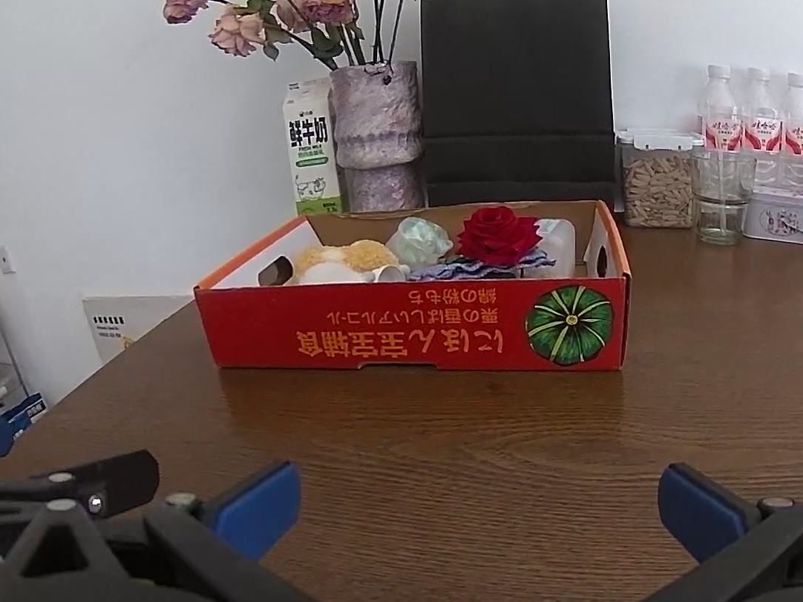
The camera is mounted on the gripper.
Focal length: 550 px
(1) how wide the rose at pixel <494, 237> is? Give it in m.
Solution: About 0.055 m.
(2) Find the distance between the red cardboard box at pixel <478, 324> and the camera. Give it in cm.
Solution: About 37.5 cm.
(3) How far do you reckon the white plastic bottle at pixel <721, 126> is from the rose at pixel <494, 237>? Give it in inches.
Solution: About 18.9 in.
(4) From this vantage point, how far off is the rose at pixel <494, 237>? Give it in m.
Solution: About 0.391 m.
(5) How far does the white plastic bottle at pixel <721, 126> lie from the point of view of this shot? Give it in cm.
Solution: About 67.3 cm.
